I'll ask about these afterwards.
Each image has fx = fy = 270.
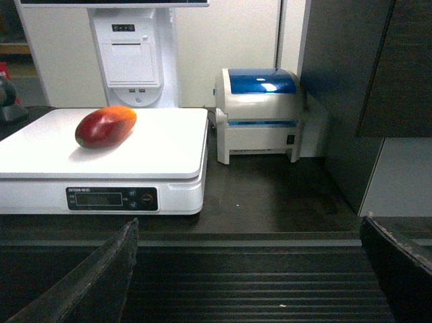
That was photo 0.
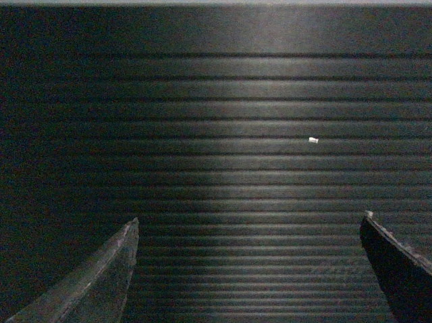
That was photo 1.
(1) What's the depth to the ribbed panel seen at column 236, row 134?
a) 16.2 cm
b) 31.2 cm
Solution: b
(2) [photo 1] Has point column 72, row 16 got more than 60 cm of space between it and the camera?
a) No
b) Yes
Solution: a
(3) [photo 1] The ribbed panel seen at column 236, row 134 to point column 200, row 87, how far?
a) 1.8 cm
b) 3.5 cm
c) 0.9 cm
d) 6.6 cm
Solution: d
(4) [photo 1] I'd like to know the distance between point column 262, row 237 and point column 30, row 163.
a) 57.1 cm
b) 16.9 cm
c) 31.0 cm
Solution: c
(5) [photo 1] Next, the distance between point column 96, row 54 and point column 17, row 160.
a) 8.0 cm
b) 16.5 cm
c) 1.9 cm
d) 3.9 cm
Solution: b
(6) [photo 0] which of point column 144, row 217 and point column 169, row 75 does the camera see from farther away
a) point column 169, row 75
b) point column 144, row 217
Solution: a
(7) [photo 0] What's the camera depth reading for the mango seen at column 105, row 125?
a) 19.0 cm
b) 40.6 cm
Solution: b
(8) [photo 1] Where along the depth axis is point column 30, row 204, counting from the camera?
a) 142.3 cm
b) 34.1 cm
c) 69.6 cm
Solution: b
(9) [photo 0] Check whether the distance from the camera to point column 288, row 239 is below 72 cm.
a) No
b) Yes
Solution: b
